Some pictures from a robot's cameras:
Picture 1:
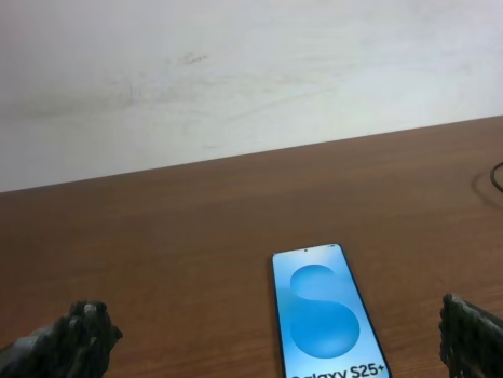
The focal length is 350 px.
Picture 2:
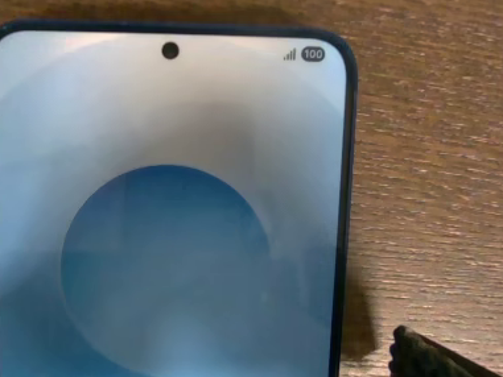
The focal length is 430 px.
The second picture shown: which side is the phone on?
left
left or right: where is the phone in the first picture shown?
right
